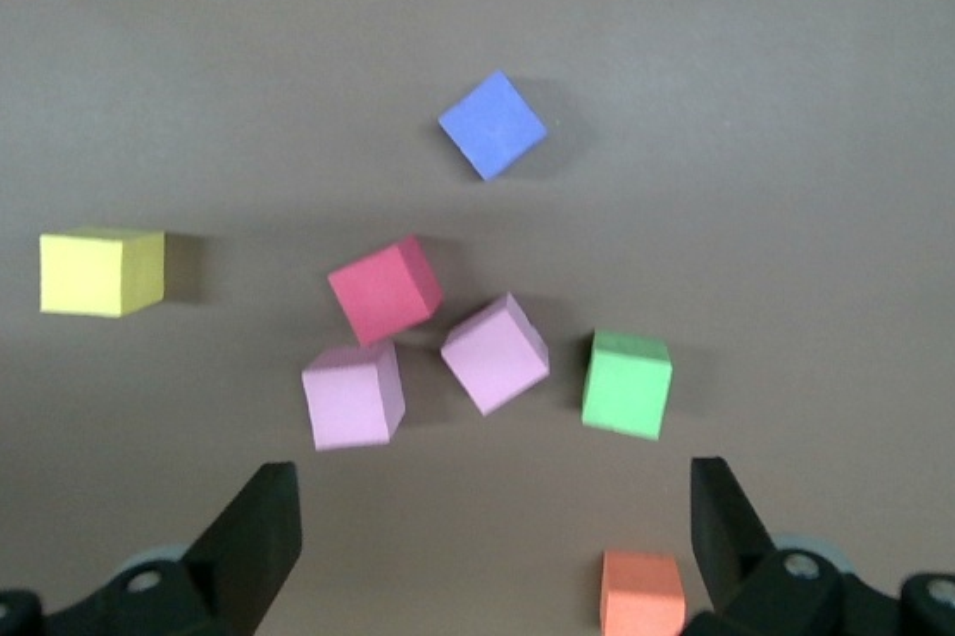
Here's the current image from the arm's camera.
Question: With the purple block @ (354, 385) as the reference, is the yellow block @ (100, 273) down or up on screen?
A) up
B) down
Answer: A) up

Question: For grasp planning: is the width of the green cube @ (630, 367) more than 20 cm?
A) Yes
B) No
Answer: B) No

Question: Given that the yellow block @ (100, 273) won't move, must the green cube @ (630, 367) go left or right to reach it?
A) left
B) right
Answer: A) left

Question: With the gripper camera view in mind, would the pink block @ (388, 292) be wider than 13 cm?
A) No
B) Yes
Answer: A) No

